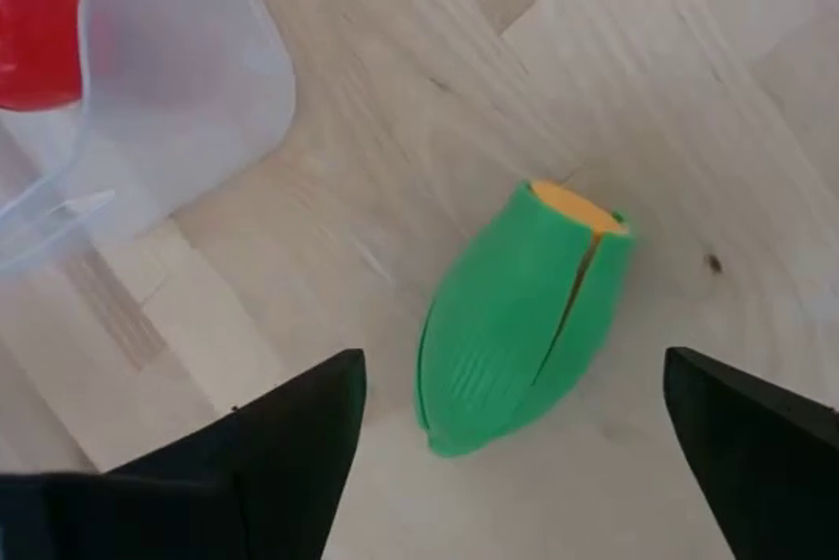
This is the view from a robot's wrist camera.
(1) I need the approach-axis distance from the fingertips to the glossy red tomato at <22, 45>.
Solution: 6.2 centimeters more.
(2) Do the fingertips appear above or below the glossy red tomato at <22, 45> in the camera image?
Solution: The fingertips appear below the glossy red tomato at <22, 45> in the camera image.
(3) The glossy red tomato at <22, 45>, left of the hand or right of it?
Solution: I'm going with left.
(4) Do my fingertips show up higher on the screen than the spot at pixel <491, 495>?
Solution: Yes.
